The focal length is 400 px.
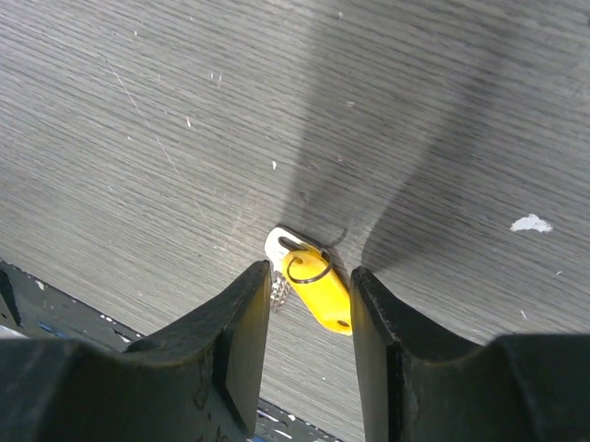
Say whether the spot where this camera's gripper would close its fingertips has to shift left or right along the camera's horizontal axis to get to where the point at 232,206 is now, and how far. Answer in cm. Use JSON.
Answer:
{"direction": "left", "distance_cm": 3.0}

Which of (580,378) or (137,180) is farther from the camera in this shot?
(137,180)

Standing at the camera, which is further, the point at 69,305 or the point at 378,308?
the point at 69,305

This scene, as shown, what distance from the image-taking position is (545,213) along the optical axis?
108 millimetres

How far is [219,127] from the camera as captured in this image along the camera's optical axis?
0.139m

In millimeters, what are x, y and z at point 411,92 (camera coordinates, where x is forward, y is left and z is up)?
(105, -31, 34)

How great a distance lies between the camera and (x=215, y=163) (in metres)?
0.150

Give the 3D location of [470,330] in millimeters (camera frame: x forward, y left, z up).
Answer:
(145, -66, -41)

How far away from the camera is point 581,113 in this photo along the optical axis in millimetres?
91

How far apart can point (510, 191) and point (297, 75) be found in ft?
0.227

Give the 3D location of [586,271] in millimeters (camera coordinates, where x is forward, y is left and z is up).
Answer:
(113, -87, -15)

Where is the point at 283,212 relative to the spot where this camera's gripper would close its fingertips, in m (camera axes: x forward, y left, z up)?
(0.001, 0.009, 0.023)

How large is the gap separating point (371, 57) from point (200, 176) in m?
0.082

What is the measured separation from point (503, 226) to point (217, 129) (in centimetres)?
9.9

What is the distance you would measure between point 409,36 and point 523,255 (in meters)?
0.073

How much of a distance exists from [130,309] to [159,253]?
0.241 ft

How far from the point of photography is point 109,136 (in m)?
0.166

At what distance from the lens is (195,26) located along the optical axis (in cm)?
12.1

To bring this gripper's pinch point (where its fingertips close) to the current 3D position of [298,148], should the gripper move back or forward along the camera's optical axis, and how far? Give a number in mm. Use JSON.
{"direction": "back", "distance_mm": 18}

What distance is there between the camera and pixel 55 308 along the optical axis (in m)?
0.300

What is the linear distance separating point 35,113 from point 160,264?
87mm

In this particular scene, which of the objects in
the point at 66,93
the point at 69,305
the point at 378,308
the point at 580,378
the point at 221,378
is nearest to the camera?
the point at 580,378

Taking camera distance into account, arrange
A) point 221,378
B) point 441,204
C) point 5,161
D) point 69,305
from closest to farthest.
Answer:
point 221,378 < point 441,204 < point 5,161 < point 69,305

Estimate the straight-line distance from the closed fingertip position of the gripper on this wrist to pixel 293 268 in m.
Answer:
0.008

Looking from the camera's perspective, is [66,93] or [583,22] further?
[66,93]

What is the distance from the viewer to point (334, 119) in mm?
119

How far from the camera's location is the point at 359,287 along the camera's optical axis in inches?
4.65
